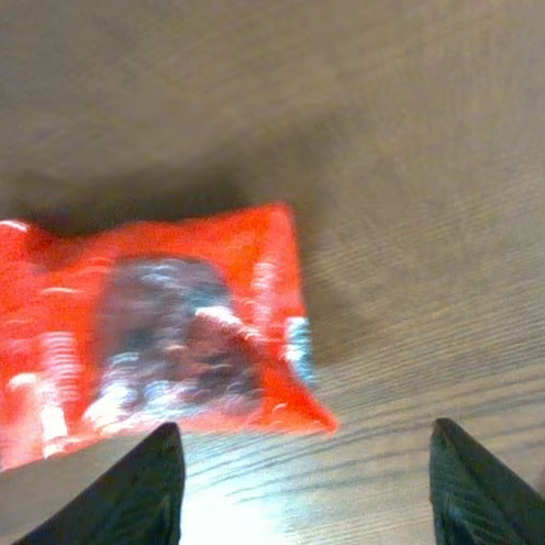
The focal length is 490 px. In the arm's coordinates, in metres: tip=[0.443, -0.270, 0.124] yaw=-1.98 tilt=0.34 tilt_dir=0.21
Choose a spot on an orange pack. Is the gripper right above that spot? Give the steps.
Orange pack: at (146, 323)
Where the gripper would land: (366, 299)
Offset right in the image ~ -0.086 m
Offset up in the image ~ -0.006 m
Image right, in the arm's axes = (cos(yaw), sin(yaw)) = (cos(-1.98), sin(-1.98)) = (-0.398, -0.917)
Image up, in the arm's axes = (-sin(yaw), cos(yaw)) = (0.917, -0.398)
Move = offset right * image right + offset up * image up = -0.086 * (-0.398, -0.917) + (-0.006) * (0.917, -0.398) = (0.029, 0.081) m
Target = tip + move = (0.443, -0.270) + (0.029, 0.081) = (0.472, -0.189) m
Length of the move = sqrt(0.029**2 + 0.081**2) = 0.086 m
Lined up (within 0.02 m)? 0.086 >= 0.02, so no
